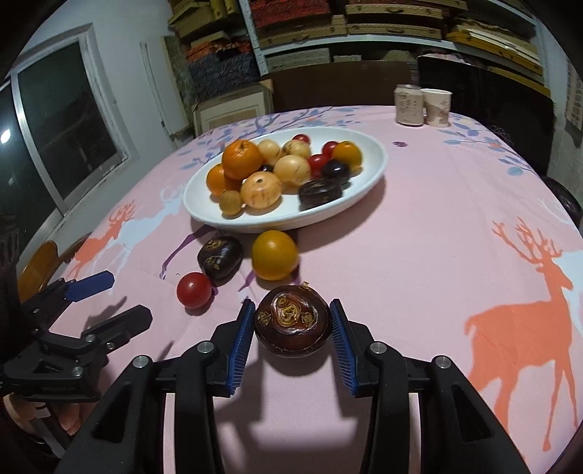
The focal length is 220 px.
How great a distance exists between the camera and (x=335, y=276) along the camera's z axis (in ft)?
0.563

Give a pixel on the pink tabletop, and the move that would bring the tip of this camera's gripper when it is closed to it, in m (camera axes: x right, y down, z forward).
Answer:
(419, 237), offset (0.112, -0.046, 0.049)

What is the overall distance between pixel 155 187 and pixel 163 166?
0.148 metres

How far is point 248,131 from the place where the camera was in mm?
520

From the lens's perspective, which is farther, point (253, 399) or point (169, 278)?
point (169, 278)

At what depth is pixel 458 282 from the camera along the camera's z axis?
138mm

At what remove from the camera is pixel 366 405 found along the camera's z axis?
10.1 centimetres

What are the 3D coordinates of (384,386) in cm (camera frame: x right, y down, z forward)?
(2.9, 4.4, 5.7)

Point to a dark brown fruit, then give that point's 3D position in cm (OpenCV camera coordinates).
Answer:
(292, 325), at (0.0, 3.7, 10.5)

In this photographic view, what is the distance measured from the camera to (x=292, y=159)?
231 mm

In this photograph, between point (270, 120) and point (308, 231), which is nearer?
point (308, 231)

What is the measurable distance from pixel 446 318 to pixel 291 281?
12.2 centimetres

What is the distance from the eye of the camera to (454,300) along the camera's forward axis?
130 mm

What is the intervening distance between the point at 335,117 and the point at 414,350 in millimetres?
516

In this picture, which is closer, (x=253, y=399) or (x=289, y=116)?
(x=253, y=399)

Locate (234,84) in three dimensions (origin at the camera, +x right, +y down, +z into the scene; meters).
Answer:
(-0.414, -1.156, 1.235)

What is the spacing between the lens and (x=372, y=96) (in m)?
0.990

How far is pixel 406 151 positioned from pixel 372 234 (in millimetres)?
206

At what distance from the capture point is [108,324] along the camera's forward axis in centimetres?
9.6
